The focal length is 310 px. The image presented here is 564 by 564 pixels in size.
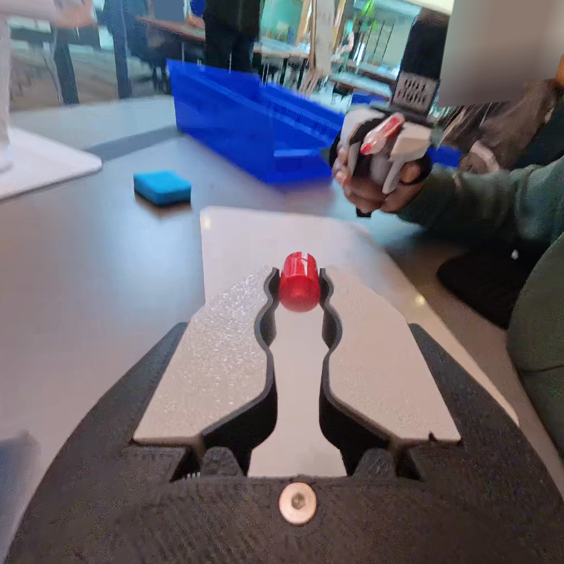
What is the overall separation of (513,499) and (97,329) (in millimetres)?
241

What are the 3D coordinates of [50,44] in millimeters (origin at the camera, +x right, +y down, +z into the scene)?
(-1220, -1258, 1768)

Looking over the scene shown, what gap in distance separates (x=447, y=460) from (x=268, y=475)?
0.452ft

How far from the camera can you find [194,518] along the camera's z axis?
0.156ft

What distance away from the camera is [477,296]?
332mm

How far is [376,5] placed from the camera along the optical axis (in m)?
5.07

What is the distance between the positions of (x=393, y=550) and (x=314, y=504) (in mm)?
13

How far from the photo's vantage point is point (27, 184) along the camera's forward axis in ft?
1.13

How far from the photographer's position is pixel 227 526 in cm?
4.6

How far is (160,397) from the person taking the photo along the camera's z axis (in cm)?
7.2

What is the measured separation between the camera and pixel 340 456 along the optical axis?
0.594 ft

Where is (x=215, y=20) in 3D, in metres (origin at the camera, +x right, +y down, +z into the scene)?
(-0.422, -1.687, 2.094)

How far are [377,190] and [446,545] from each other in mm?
340

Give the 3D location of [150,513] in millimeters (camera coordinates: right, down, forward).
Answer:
(-20, 36, 49)

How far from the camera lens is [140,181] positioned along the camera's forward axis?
37.2cm

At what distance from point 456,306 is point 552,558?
33.1 centimetres

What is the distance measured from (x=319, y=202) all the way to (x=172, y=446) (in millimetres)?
459

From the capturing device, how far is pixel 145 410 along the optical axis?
0.07 meters
